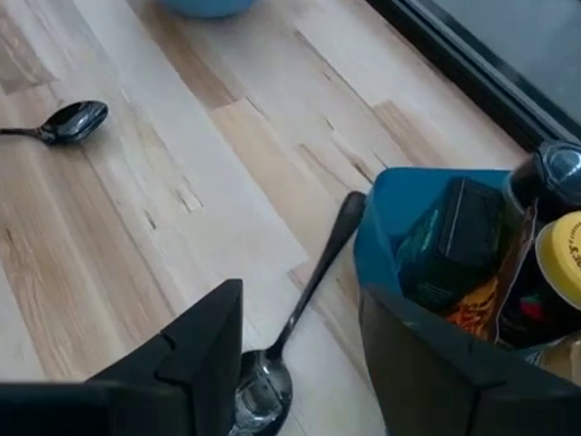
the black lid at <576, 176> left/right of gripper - Right
